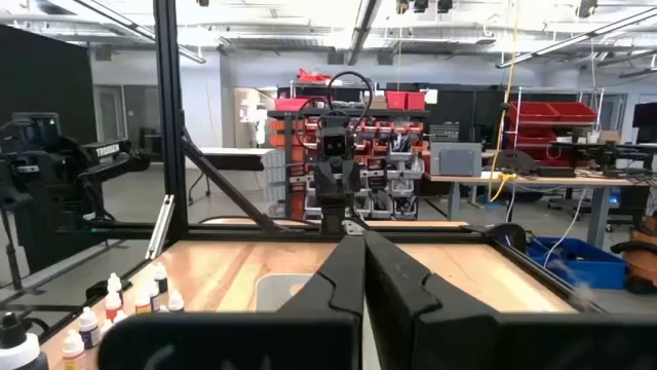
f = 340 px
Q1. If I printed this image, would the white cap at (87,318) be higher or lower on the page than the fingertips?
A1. lower

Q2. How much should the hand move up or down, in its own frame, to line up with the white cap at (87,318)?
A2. down 0.229 metres

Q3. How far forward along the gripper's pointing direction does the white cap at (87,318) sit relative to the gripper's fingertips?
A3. 0.215 metres

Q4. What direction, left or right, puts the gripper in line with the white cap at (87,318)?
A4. left

